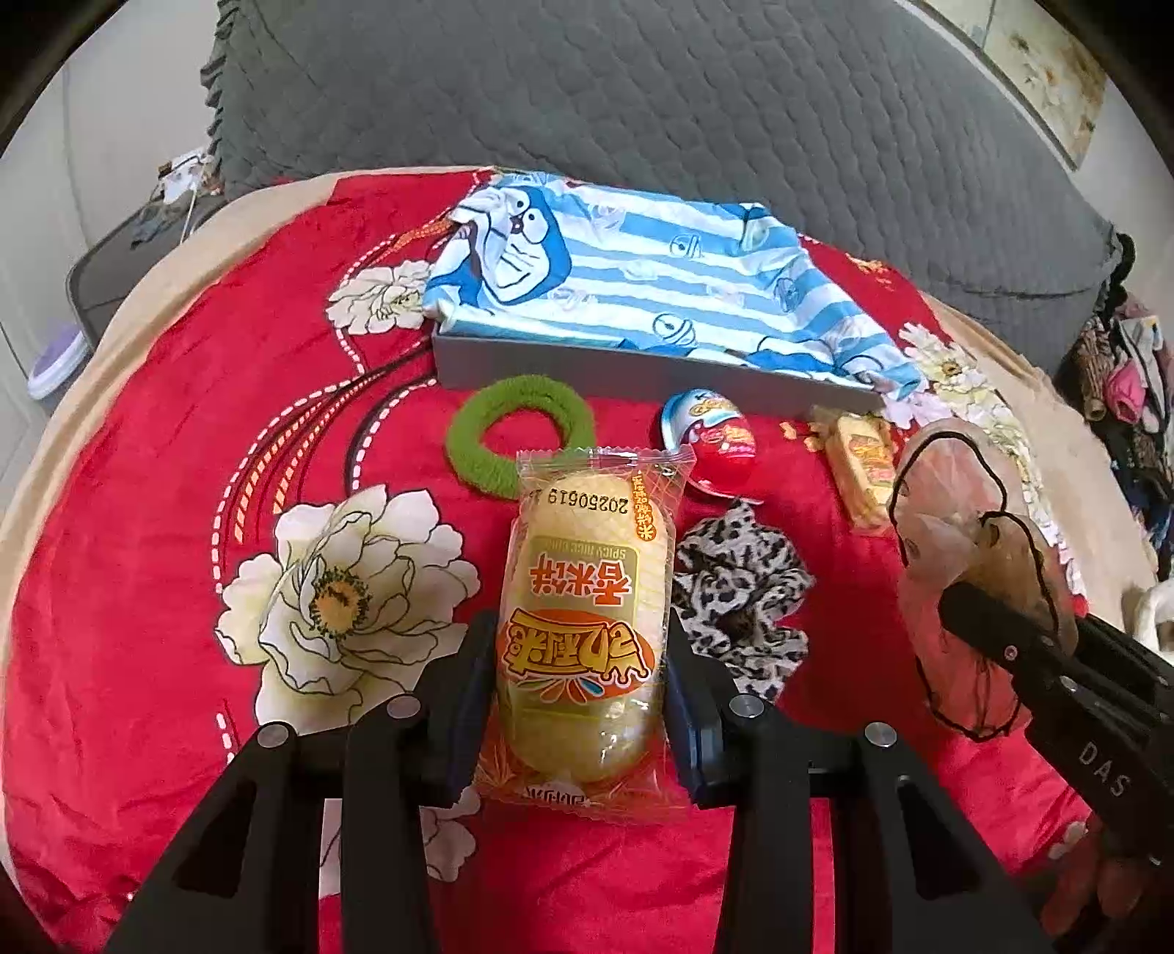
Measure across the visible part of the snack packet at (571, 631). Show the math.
Real size: about 3.9 cm
Edges: (498, 630), (666, 633)
Apparent size = sqrt((666 - 498)^2 + (633 - 630)^2) = 168 px
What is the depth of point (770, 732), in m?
0.069
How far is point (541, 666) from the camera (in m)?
0.095
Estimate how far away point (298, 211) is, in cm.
35.6
